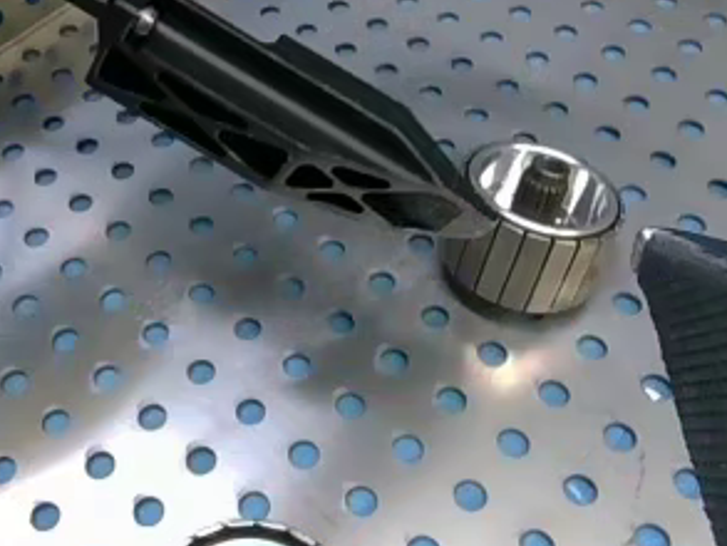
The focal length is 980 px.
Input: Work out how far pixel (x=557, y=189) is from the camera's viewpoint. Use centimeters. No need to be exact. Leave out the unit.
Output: 22
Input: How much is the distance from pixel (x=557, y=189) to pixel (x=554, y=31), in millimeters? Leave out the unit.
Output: 87
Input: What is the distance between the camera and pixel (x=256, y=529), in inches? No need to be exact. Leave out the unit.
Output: 7
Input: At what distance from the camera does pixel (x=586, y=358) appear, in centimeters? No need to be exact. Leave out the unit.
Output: 23
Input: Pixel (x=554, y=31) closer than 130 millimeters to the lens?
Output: no
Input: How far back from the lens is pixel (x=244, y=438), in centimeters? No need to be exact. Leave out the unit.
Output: 21
